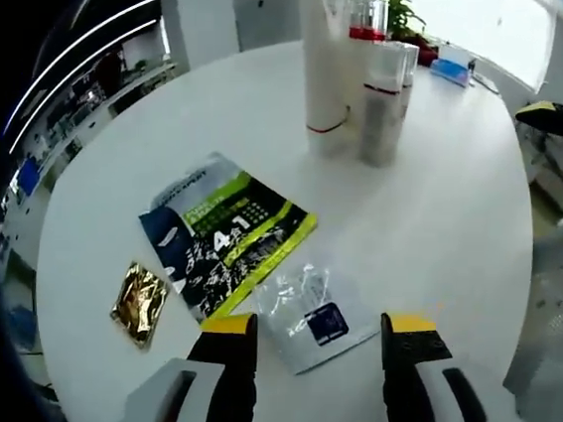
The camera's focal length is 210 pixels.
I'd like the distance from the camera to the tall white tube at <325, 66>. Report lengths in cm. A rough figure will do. 13 centimetres
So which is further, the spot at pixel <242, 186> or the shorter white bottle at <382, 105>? the spot at pixel <242, 186>
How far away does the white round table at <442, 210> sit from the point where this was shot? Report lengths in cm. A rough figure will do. 15 centimetres
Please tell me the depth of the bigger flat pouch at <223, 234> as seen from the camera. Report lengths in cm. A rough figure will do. 16 centimetres
